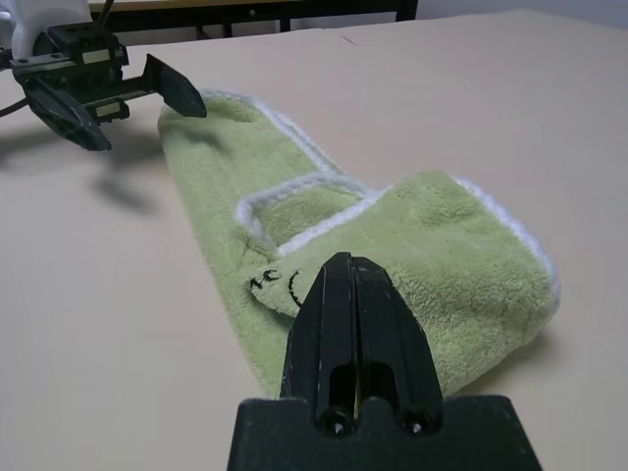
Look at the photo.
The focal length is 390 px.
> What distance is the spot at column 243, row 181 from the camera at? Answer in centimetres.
29.3 centimetres
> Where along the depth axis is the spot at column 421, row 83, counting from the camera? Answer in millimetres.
516 millimetres
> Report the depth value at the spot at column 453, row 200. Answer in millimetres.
204 millimetres
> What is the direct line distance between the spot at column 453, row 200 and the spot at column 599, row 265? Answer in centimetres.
13.6 centimetres
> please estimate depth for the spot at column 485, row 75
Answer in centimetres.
56.3 centimetres
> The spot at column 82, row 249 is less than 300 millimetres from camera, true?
Yep
